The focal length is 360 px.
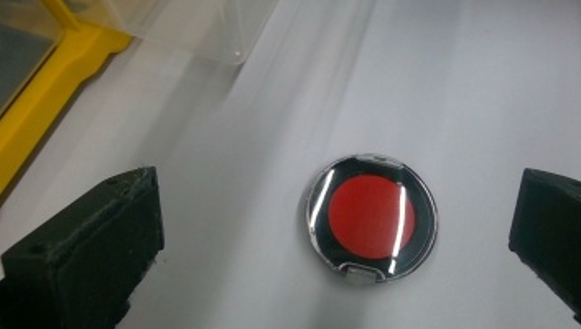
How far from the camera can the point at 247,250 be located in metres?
0.172

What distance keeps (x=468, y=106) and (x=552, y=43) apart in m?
0.079

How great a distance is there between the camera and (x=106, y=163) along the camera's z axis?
19.2cm

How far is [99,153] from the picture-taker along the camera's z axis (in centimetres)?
19.5

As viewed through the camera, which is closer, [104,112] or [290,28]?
[104,112]

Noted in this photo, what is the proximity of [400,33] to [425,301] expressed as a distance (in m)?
0.159

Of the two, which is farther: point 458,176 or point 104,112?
point 104,112

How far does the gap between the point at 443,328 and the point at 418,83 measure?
0.132 m

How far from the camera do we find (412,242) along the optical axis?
0.163 m

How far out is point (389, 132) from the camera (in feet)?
0.641

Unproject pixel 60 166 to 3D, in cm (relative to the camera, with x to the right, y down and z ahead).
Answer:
(-12.1, 0.1, 19.2)

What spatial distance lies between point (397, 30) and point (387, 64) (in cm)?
2.9

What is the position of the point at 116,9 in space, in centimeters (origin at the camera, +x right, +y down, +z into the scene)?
(-8.6, -7.7, 17.8)

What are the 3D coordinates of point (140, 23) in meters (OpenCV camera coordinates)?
(-0.076, -0.072, 0.182)

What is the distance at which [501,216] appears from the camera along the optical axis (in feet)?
0.573

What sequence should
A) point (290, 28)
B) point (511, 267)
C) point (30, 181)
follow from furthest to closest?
point (290, 28) → point (30, 181) → point (511, 267)

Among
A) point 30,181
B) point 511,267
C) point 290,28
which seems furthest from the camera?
point 290,28

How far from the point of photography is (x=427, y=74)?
21.0 cm

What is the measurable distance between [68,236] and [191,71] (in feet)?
0.567

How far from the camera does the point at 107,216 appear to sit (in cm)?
6.6

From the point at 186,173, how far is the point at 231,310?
0.235 feet

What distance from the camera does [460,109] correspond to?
20.0 centimetres

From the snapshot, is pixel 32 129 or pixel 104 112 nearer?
pixel 32 129
